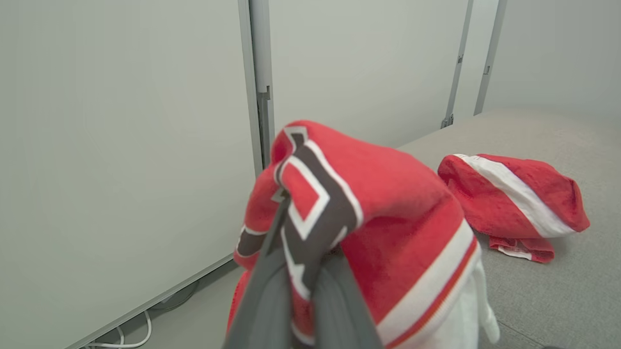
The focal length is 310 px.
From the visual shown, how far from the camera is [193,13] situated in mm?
590

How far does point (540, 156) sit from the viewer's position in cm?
66.8

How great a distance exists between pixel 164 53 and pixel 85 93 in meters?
0.152

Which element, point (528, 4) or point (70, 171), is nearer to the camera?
point (70, 171)

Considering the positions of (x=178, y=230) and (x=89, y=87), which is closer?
(x=89, y=87)

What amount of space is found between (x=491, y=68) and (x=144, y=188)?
4.725 feet

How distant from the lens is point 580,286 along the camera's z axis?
14.23 inches

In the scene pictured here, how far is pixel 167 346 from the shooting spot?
2.237 ft

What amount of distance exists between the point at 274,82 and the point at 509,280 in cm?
62.5

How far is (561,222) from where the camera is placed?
1.253 ft

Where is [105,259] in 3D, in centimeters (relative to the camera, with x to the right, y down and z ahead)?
(-40.8, 16.9, 60.7)

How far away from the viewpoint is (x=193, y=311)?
77.0 centimetres

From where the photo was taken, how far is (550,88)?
119.5 centimetres

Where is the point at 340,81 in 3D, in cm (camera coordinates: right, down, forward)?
(9.0, -27.5, 93.3)

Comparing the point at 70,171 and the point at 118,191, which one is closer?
the point at 70,171

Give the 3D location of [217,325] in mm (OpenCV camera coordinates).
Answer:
(-224, 364, 732)

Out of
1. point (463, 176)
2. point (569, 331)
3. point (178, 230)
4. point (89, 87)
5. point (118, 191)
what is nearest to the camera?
point (569, 331)

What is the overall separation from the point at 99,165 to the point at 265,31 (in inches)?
17.35

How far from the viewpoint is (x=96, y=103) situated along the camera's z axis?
1.707 ft

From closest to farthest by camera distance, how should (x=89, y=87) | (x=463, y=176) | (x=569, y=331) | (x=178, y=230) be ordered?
(x=569, y=331) → (x=463, y=176) → (x=89, y=87) → (x=178, y=230)

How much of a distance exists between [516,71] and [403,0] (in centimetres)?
63.1

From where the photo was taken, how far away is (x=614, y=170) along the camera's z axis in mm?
619
